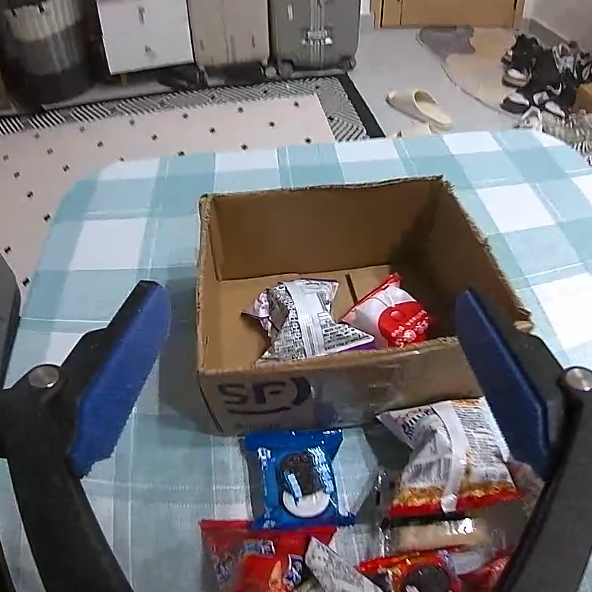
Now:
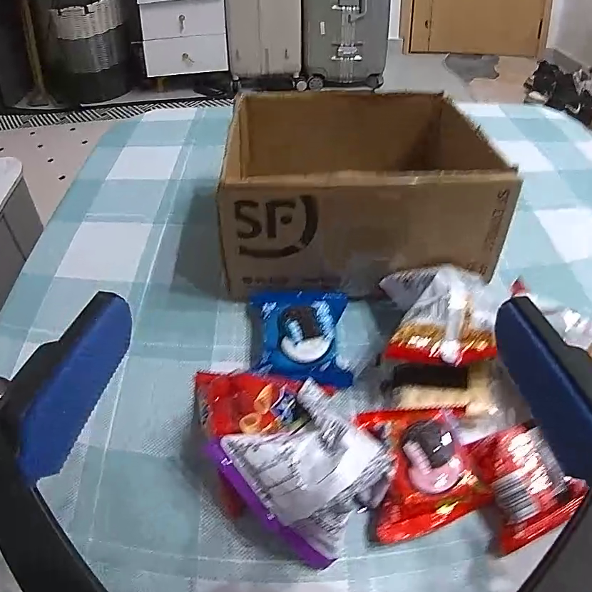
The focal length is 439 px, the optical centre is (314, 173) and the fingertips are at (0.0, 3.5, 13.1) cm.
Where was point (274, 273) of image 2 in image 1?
[265, 422]
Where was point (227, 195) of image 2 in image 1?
[210, 381]
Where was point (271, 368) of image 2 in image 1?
[274, 524]
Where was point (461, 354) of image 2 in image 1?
[459, 503]
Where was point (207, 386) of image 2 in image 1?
[214, 536]
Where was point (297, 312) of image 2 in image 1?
[294, 462]
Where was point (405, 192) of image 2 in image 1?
[402, 361]
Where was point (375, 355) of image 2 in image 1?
[374, 490]
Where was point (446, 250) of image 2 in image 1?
[446, 389]
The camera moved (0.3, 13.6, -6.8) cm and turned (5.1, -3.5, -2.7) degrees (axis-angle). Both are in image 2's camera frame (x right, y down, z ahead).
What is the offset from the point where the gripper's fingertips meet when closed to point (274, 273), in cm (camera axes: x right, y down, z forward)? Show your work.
Match in image 1: (265, 422)
Lens distortion: too large to triangulate
Depth by eye ≈ 35.2 cm
Right of the camera ≈ -3.3 cm
Down from the camera ≈ 8.2 cm
From the fingertips = (right, down, depth) - fingertips = (-3.3, 8.2, 35.2) - (0.0, 3.5, 13.1) = (-3.3, 4.7, 22.1) cm
Between the fingers? no
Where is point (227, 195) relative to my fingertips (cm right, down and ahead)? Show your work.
Match in image 1: (210, 381)
Lens distortion: too large to triangulate
Depth by eye ≈ 31.1 cm
Right of the camera = (x - centre x) · depth / focal length = (227 - 314) · 31.1 / 439 = -6.2 cm
Down from the camera = (y - centre y) · depth / focal length = (195 - 173) · 31.1 / 439 = 1.6 cm
From the fingertips = (right, down, depth) - fingertips = (-6.2, 1.6, 31.1) - (0.0, 3.5, 13.1) = (-6.2, -1.9, 18.0) cm
Between the fingers? no
